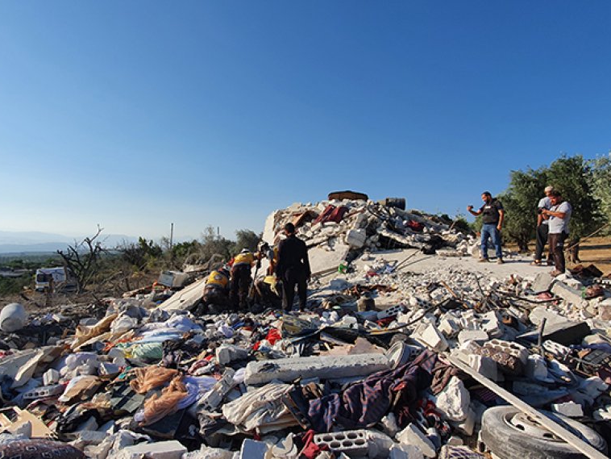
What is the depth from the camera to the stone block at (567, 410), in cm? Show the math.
Edges: (553, 411), (582, 408)
True size across the view ≈ 23.4 cm
Size in the image = √((582 - 553)² + (411 - 408)²) = 29 px
Focal length ≈ 380 px
Distance from the camera = focal length × true size / size in the image = 380 × 23.4 / 29 = 306.6 cm
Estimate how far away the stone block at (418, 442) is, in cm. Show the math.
Edges: (396, 434), (437, 455)
True size across the view ≈ 33.8 cm
Size in the image = √((437 - 396)² + (455 - 434)²) = 46 px
Distance from the camera = focal length × true size / size in the image = 380 × 33.8 / 46 = 279.2 cm
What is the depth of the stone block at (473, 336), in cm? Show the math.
Edges: (457, 337), (488, 335)
True size across the view ≈ 34.6 cm
Size in the image = √((488 - 457)² + (337 - 335)²) = 31 px
Distance from the camera = focal length × true size / size in the image = 380 × 34.6 / 31 = 424.1 cm
